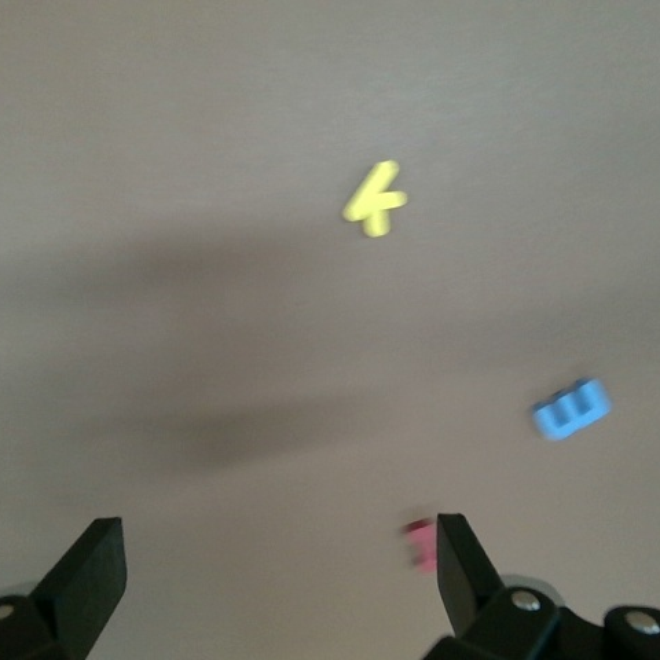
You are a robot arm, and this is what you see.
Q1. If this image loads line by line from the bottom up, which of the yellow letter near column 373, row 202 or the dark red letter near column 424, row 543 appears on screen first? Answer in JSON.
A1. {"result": "the dark red letter"}

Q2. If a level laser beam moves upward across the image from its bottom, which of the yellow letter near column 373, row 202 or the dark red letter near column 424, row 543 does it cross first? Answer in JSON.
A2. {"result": "the dark red letter"}

